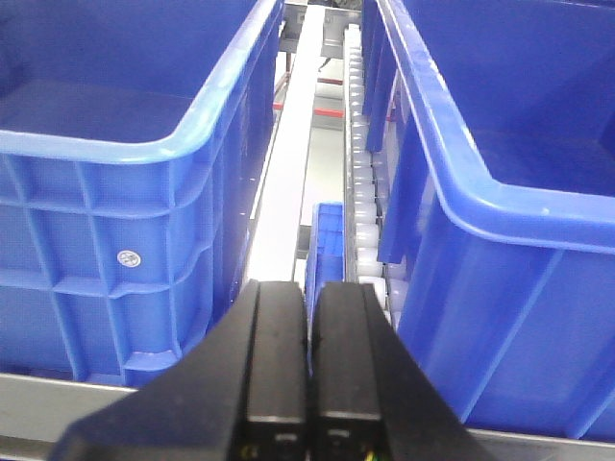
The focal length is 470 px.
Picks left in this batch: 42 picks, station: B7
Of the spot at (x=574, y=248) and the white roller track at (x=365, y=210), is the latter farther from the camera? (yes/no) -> Yes
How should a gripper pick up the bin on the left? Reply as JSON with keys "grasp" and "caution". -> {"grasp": "close on the rim from above, one jaw inside and one outside", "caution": "check whether it's loaded first, and lift slowly so it doesn't tip"}
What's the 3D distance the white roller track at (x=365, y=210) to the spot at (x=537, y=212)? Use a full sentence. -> The 3D distance between the white roller track at (x=365, y=210) and the spot at (x=537, y=212) comes to 314 millimetres.
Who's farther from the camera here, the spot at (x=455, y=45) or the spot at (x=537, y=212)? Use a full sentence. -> Depth comparison of the spot at (x=455, y=45) and the spot at (x=537, y=212): the farther is the spot at (x=455, y=45).
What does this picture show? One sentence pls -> It's a wrist-camera view of a dark gripper facing a pair of blue plastic containers with pale rails running between them.
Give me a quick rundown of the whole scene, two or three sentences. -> Two blue plastic bins sit side by side with a gap between them. Pale rails run through the gap, one of them lined with small rollers, and there's a metal surface in front. A dark gripper pokes in from the bottom edge.
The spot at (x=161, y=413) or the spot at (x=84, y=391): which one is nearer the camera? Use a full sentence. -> Of the spot at (x=161, y=413) and the spot at (x=84, y=391), the one in front from the camera's view is the spot at (x=161, y=413).
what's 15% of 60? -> 15% of 60 is 9.
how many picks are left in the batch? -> 42 picks
